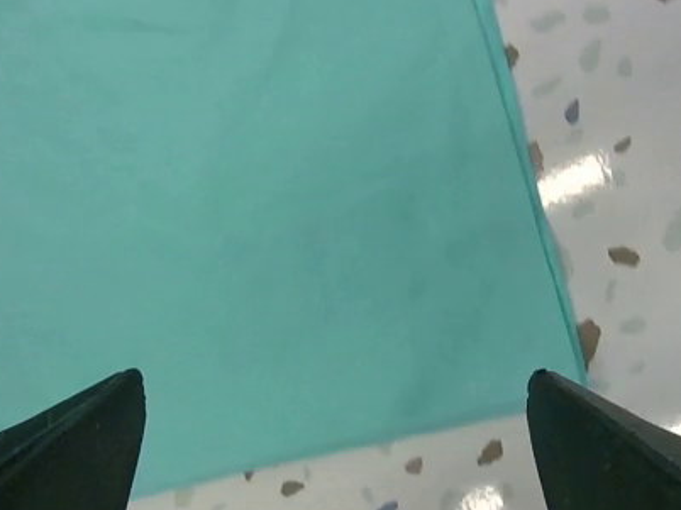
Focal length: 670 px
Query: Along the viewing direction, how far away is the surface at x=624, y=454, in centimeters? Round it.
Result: 10 centimeters.
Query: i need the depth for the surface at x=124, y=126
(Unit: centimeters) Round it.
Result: Looks like 39 centimeters.
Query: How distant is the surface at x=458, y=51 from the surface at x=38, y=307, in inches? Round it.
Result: 11 inches or so.
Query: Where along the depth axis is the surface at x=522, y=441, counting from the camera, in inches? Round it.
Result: About 12 inches from the camera.
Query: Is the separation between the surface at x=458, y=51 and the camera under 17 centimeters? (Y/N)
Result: N
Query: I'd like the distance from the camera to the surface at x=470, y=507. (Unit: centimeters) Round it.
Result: Depth: 32 centimeters.
